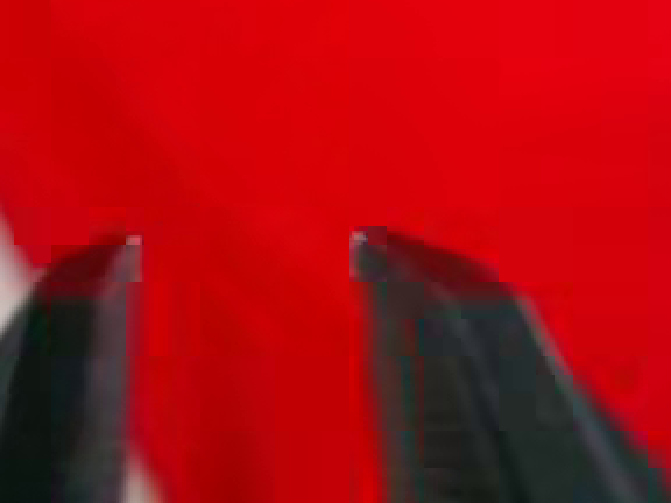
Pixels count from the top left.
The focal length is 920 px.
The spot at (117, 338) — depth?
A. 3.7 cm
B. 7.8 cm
B
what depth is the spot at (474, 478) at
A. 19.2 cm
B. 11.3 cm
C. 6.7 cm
C
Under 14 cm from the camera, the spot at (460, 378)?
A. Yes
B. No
A
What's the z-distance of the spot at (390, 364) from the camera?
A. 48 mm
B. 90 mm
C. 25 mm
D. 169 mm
B
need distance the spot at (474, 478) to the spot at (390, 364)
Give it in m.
0.023 m
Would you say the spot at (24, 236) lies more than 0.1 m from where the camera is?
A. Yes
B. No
A
